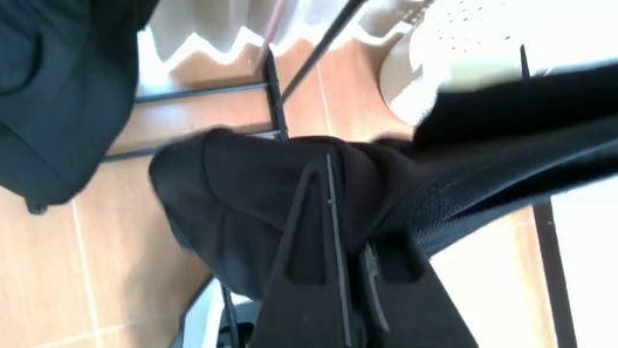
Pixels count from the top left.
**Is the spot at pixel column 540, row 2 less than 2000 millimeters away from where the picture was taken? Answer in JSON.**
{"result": true}

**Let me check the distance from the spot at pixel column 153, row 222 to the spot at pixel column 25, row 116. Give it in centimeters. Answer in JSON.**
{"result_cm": 78.2}

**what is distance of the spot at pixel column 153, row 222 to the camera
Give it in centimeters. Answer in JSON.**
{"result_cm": 113.9}

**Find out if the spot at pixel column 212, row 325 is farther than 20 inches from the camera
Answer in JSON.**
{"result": true}

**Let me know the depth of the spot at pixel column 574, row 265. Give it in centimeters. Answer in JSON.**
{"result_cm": 139.6}

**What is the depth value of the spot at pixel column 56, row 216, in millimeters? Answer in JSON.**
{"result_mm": 1079}

